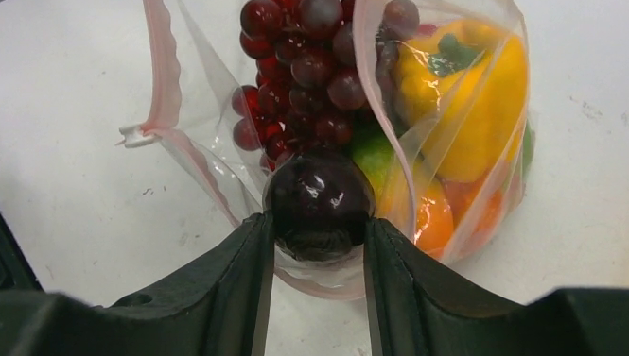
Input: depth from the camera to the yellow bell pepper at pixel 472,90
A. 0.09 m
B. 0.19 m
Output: B. 0.19 m
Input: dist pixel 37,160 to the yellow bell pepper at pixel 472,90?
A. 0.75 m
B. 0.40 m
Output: B. 0.40 m
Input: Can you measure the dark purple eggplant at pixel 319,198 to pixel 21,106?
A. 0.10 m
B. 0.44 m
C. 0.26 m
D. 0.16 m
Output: B. 0.44 m
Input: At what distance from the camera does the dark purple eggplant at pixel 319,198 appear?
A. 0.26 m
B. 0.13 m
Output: B. 0.13 m
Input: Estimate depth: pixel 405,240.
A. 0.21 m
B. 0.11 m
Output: B. 0.11 m
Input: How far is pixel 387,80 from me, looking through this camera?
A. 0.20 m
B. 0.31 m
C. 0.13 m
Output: A. 0.20 m
